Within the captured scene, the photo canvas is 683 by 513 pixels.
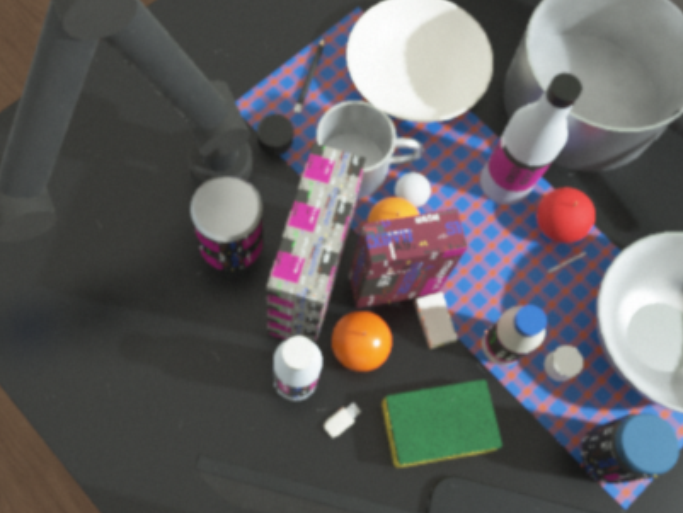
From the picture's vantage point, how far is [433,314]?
970mm

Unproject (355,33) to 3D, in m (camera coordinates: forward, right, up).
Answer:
(1.050, 0.017, 0.274)

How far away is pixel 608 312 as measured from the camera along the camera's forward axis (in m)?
0.981

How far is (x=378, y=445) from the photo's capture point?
3.077 feet

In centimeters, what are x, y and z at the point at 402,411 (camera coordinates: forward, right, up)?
(91.6, 6.3, -16.0)

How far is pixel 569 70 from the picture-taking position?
1.094m

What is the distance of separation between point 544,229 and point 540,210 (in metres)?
0.022

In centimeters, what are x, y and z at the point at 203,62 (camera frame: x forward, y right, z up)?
(106.5, -17.3, 24.3)

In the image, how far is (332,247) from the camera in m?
0.798

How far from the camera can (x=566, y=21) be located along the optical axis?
1082mm

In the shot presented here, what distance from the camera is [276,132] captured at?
1013mm

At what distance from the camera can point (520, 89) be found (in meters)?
1.011

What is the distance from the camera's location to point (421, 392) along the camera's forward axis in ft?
3.028
